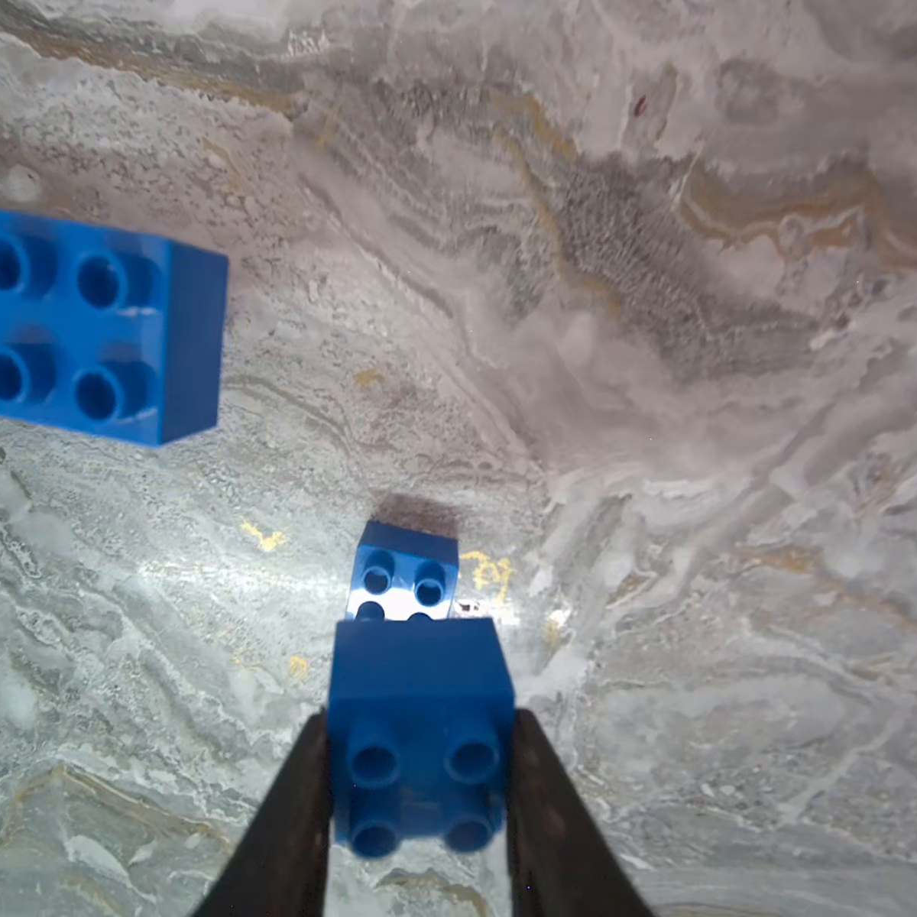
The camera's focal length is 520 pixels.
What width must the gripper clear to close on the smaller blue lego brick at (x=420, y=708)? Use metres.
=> About 0.030 m across.
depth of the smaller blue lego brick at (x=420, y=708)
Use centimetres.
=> Somewhere near 8.6 cm.
